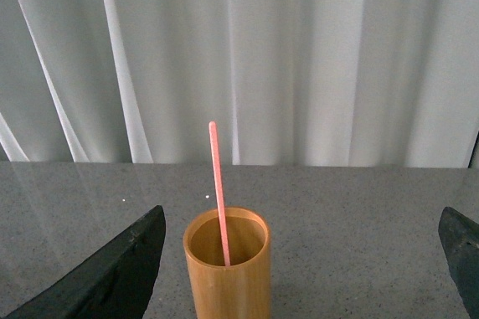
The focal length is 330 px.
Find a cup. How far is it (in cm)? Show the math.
Pixel: (231, 295)
Edges: (188, 272), (270, 272)
Size in pixels = 270 − 188 = 82 px
Actual size ≈ 7.5 cm
Depth = focal length × actual size ÷ size in pixels = 330 × 7.5 ÷ 82 = 30.2 cm
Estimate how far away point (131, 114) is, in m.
0.596
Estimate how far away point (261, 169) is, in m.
0.635
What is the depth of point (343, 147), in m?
0.621
